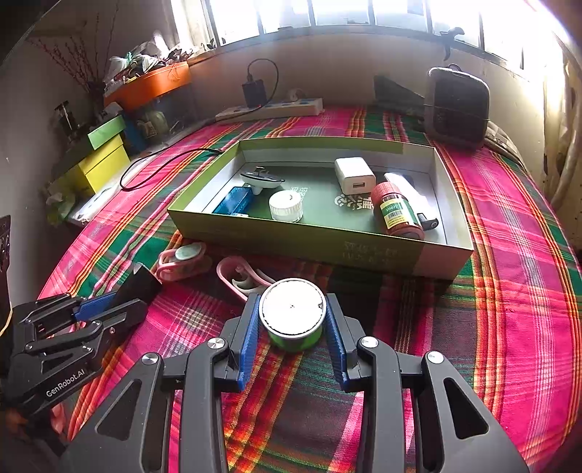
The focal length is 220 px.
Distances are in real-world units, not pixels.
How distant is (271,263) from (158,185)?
0.876ft

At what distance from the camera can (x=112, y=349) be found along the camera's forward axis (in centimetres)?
12.9

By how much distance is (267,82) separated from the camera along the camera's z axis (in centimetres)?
47.1

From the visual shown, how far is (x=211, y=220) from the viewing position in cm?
16.6

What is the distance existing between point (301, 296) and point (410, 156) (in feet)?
0.666

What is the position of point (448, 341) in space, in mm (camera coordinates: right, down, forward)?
(99, 61, 104)

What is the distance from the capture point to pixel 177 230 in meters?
0.212

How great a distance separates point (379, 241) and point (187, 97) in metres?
0.703

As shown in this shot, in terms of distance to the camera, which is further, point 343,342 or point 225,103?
point 225,103

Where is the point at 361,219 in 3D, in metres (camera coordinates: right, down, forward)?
(0.062, -0.021, 0.184)

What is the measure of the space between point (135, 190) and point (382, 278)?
0.399 metres

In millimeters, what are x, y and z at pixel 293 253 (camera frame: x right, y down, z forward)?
(3, 7, 163)

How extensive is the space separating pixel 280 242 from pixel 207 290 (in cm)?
6.7

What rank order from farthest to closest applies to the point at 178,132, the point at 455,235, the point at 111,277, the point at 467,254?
the point at 178,132 → the point at 111,277 → the point at 455,235 → the point at 467,254

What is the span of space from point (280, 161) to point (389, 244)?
0.632 feet

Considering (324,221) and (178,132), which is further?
(178,132)

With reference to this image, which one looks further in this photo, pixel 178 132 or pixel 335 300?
pixel 178 132

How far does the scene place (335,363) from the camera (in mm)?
82

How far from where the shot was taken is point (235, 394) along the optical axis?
106mm

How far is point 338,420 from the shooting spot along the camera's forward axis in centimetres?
8.9

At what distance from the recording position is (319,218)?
7.51 inches

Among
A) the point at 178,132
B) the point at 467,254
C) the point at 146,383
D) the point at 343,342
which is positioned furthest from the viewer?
the point at 178,132

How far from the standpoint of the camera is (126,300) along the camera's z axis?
0.458ft
